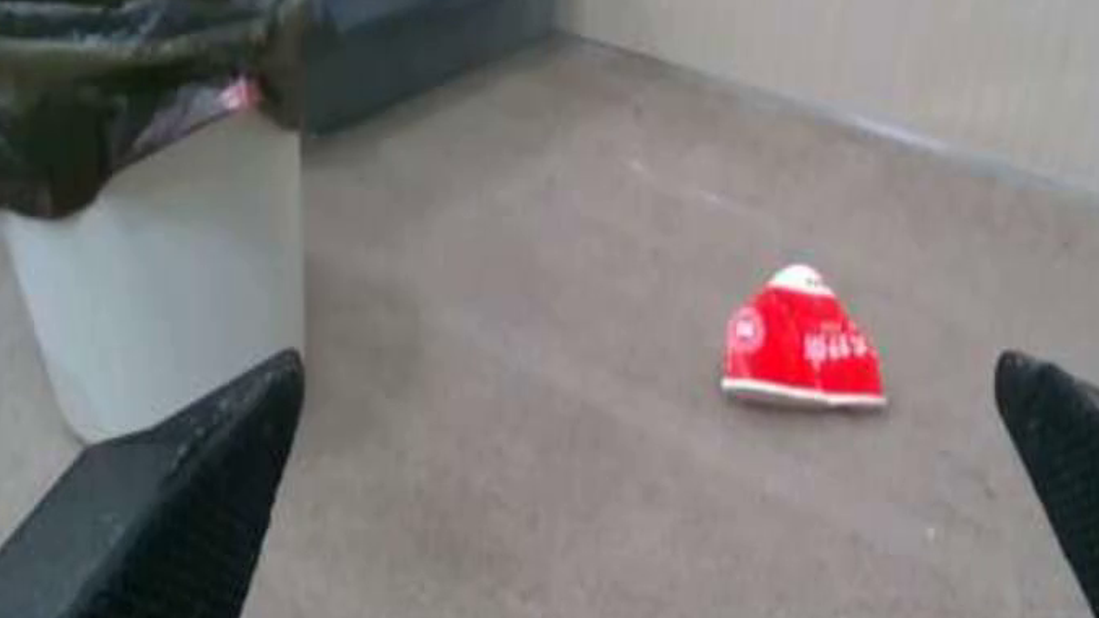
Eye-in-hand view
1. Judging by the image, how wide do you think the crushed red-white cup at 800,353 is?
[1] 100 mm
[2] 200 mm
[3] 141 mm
[3]
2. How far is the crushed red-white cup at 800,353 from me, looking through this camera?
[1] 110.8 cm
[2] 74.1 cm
[2]
